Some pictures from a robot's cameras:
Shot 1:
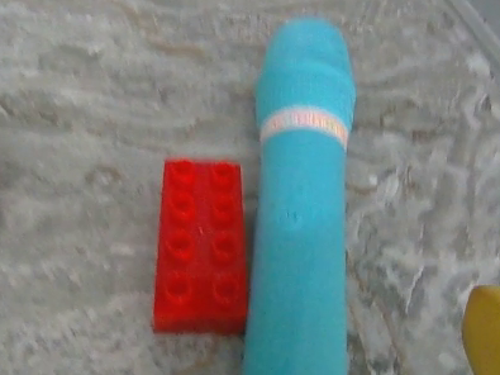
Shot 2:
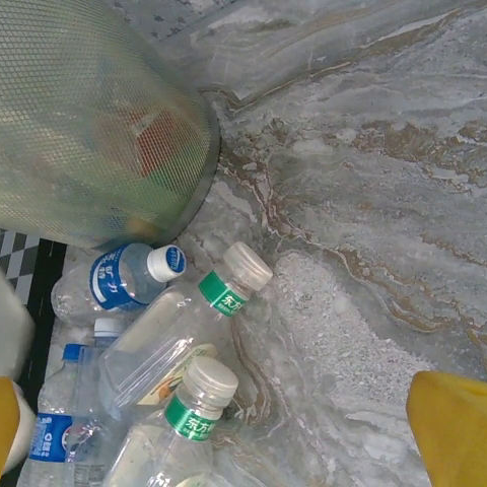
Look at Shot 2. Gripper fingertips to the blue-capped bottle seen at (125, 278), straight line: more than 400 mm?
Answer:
No
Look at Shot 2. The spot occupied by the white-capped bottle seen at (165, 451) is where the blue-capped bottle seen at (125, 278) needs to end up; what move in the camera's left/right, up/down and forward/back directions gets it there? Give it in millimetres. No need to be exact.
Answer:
45 mm right; 118 mm down; 75 mm back
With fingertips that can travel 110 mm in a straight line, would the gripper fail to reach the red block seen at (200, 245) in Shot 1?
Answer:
No
